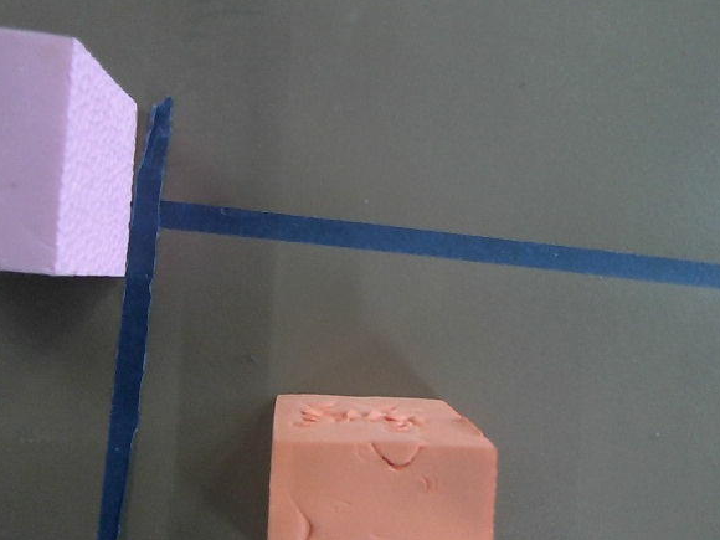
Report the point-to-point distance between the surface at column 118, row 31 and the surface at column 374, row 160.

10 centimetres

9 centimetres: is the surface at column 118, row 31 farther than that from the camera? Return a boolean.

true

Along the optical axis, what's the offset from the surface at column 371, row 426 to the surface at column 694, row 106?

6 centimetres

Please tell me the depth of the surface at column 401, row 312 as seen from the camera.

22 centimetres

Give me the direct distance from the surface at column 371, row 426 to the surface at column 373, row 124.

11 centimetres

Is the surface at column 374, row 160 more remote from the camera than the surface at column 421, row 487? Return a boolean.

true

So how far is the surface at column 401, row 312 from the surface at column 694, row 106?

15 centimetres

